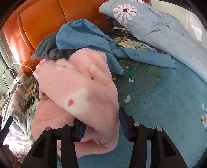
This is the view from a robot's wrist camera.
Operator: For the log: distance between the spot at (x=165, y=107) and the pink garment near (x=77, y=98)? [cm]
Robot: 18.6
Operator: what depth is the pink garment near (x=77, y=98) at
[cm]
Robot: 8.6
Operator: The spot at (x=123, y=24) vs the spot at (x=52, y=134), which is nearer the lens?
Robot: spot at (x=52, y=134)
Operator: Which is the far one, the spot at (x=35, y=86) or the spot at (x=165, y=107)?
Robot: spot at (x=35, y=86)
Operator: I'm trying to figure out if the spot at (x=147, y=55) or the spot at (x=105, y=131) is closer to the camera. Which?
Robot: spot at (x=105, y=131)
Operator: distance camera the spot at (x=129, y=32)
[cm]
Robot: 43.6
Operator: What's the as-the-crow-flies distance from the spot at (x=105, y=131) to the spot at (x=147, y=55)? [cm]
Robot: 29.5
